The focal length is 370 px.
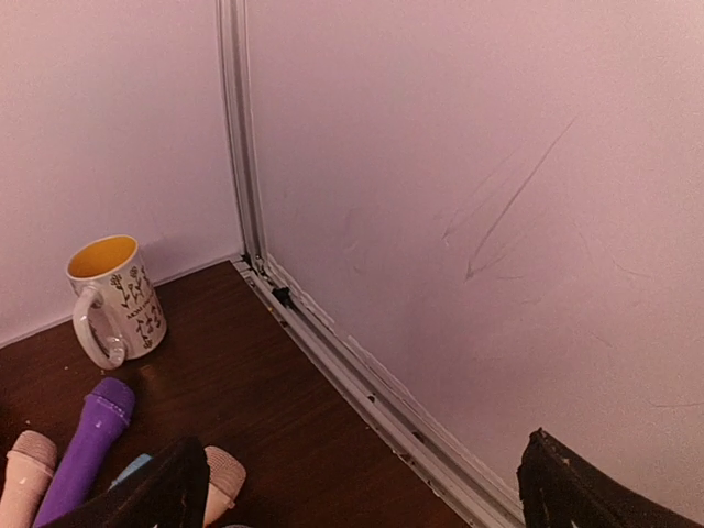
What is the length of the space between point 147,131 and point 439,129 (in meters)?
0.383

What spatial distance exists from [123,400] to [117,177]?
11.54 inches

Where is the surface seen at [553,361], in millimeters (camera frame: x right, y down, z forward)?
(128, 65, 214)

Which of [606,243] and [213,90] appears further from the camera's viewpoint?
[213,90]

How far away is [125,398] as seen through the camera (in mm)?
282

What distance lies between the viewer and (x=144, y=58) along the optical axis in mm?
367

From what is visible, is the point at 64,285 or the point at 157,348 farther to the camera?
the point at 64,285

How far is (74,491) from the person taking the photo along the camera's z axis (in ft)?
0.659

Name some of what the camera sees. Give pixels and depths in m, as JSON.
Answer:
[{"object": "purple microphone", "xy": [89, 446], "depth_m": 0.235}, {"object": "metal frame rail", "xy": [363, 385], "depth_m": 0.390}]

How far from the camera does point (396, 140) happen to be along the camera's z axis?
10.70 inches

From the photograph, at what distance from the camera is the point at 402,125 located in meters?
0.262

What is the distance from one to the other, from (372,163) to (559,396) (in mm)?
231

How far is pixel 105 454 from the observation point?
0.245 meters

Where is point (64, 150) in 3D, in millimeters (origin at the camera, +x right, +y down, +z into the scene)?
(-367, -139, 353)

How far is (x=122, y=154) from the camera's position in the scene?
0.406m

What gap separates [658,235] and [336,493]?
280 millimetres

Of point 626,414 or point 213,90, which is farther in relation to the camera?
point 213,90

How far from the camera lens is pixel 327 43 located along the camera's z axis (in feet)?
0.969
